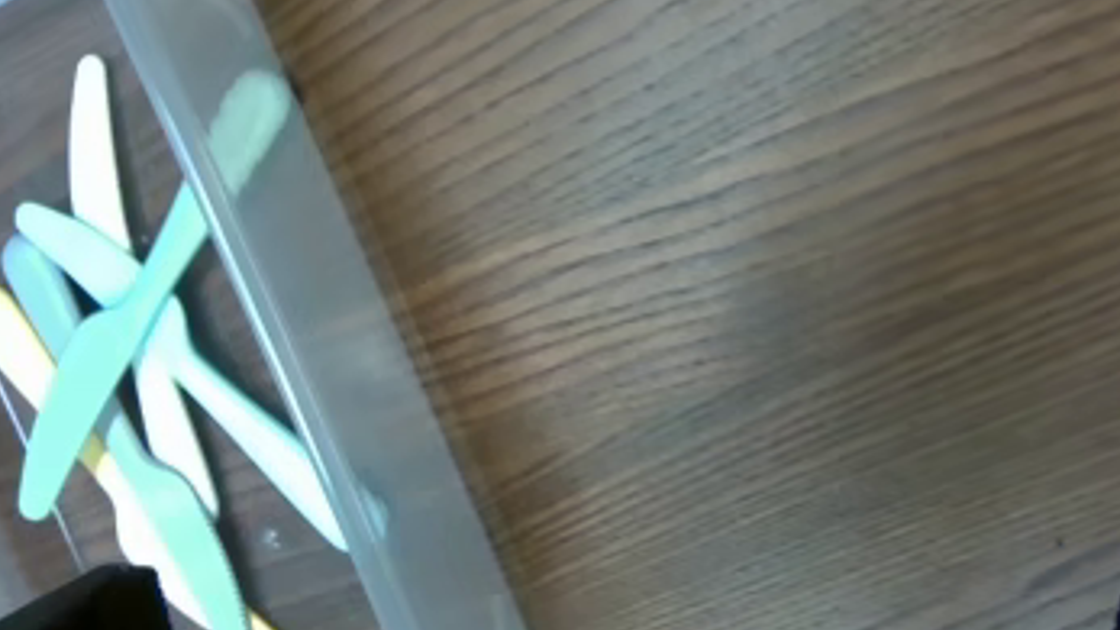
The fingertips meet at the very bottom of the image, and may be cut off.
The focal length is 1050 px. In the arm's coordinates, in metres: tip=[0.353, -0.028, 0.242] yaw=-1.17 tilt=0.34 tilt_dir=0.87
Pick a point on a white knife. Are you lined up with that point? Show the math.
White knife: pixel (91, 134)
Where the gripper would land: (750, 254)
Offset right in the picture: about -0.233 m
Offset up in the picture: about 0.037 m
Picture right, in the arm's axes = (cos(yaw), sin(yaw)) = (cos(-1.17), sin(-1.17)) = (0.390, -0.921)
Picture up, in the arm's axes = (-sin(yaw), cos(yaw)) = (0.921, 0.390)
Move = offset right * picture right + offset up * picture up = -0.233 * (0.390, -0.921) + 0.037 * (0.921, 0.390) = (-0.057, 0.229) m
New position = tip + move = (0.353, -0.028) + (-0.057, 0.229) = (0.296, 0.201) m
Distance to move = sqrt((-0.057)^2 + 0.229^2) = 0.236 m
Lined up (within 0.02 m)? 0.236 >= 0.02, so no
